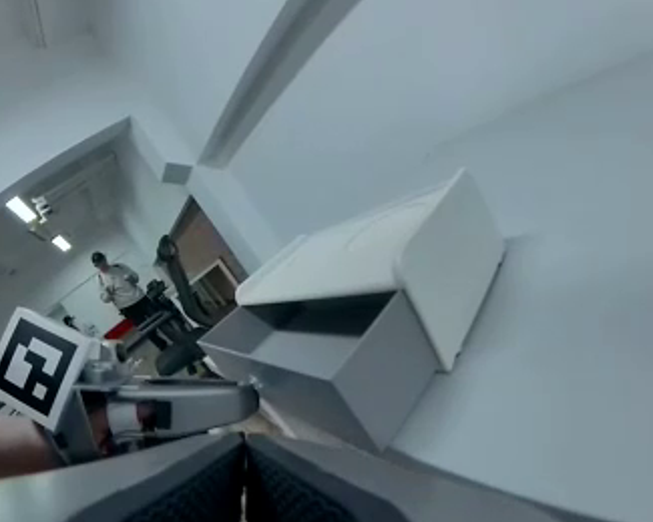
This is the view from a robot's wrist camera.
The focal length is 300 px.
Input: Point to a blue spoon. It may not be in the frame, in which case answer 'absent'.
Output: absent
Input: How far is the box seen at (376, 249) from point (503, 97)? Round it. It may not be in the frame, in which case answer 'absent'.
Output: 0.9 meters
